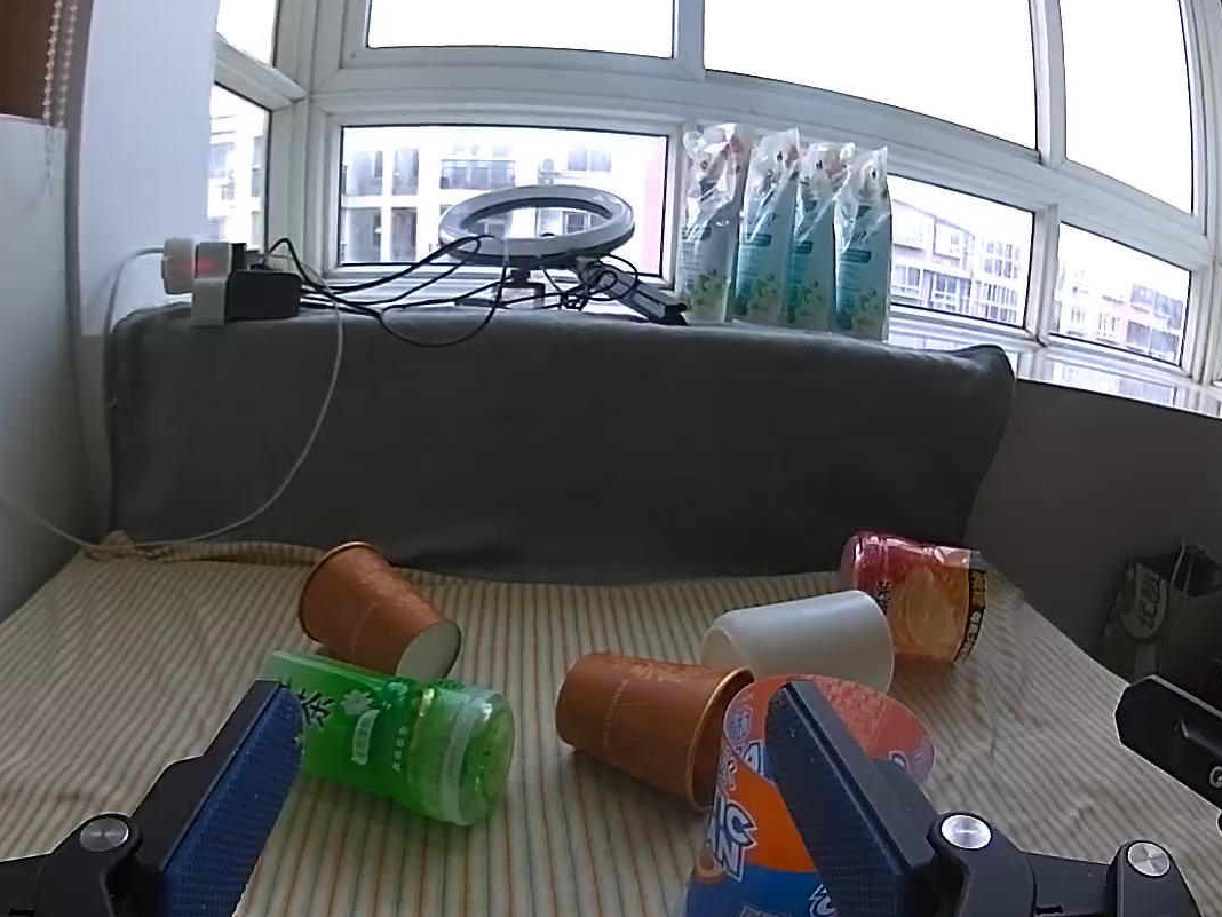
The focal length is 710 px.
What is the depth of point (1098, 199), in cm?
114.5
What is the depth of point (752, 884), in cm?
17.0
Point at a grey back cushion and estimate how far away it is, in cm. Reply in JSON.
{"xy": [557, 444], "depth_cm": 55.7}
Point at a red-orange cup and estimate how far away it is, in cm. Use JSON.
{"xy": [647, 718], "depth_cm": 30.2}
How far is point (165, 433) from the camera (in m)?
0.544
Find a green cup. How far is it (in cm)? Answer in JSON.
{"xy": [430, 749], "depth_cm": 27.4}
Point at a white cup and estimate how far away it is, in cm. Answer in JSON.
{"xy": [836, 635], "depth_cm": 34.6}
